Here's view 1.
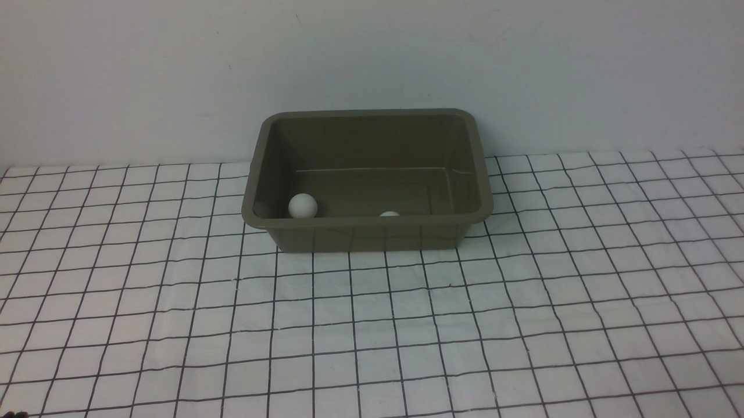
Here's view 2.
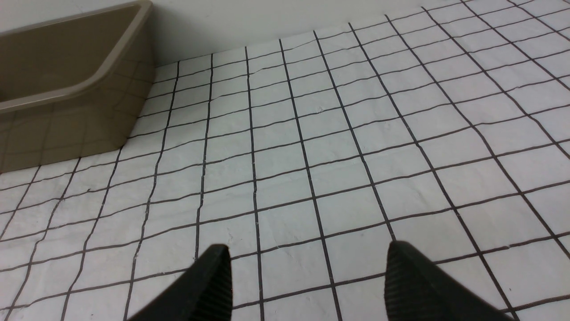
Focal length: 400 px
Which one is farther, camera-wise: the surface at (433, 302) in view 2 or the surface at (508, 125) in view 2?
surface at (508, 125) in view 2
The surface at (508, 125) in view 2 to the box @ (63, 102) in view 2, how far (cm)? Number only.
41.2
